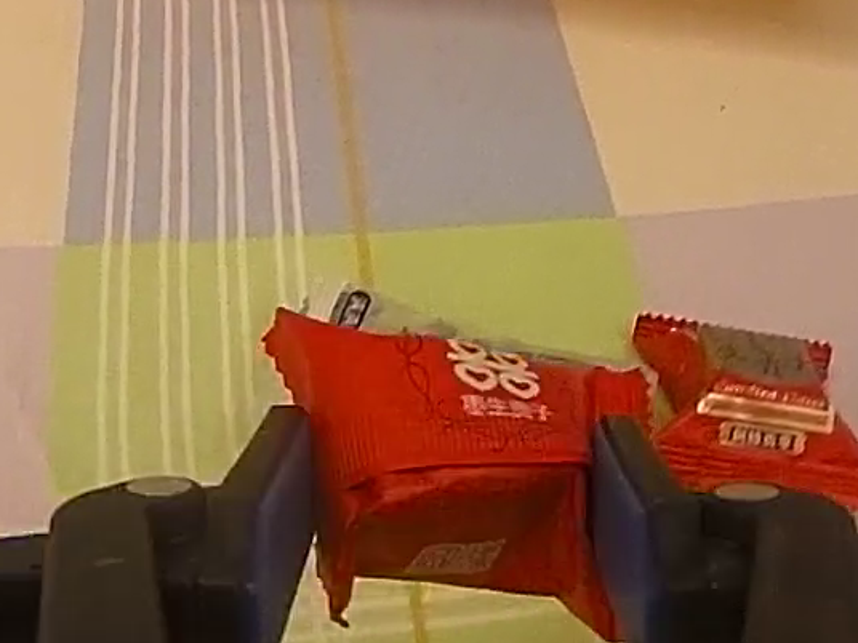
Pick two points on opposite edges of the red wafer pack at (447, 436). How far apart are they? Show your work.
Real size ~ 3.2 cm
Endpoints: (428, 580), (460, 339)
Size in the image = sqrt((460 - 428)**2 + (580 - 339)**2) = 243 px
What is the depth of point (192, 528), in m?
0.102
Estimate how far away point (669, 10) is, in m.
0.390
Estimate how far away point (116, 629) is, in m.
0.077
